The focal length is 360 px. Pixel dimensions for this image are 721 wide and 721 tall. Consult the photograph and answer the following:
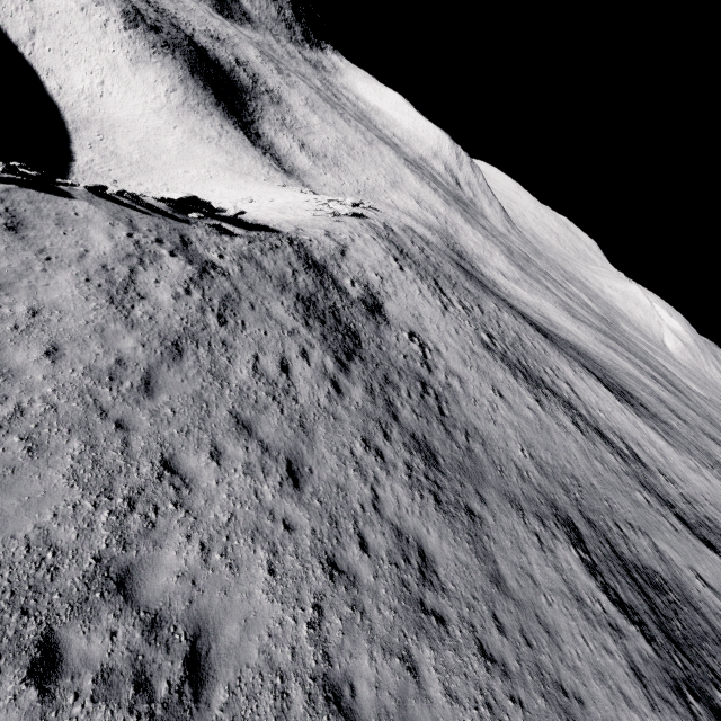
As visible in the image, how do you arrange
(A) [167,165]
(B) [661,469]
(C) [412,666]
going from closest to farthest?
(C) [412,666]
(B) [661,469]
(A) [167,165]

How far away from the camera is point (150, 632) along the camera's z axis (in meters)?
5.51

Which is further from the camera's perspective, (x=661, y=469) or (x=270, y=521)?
(x=661, y=469)

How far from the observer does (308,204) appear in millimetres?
38250

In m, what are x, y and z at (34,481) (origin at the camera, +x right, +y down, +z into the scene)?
(-5.50, 2.04, 6.08)

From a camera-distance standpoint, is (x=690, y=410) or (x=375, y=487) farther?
(x=690, y=410)

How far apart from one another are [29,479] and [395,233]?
1367 inches

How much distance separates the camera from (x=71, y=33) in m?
58.8

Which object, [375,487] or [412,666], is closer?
[412,666]

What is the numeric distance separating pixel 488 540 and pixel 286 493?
272 inches

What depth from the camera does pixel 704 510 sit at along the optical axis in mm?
26547

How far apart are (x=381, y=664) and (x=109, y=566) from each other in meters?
5.23

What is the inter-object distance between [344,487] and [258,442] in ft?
8.46

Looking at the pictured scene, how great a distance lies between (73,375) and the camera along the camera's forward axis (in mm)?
7785

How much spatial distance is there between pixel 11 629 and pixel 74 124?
75158mm

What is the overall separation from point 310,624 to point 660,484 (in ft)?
95.2

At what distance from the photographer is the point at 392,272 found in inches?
1033

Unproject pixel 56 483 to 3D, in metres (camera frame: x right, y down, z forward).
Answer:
(-5.25, 2.13, 6.23)

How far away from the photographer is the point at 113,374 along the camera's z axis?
27.3 ft

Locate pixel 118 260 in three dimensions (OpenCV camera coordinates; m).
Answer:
(-7.60, -3.14, 11.34)

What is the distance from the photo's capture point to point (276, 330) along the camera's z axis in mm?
13141

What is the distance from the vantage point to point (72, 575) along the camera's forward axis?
551 cm

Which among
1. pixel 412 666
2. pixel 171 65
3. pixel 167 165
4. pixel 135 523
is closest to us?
pixel 135 523
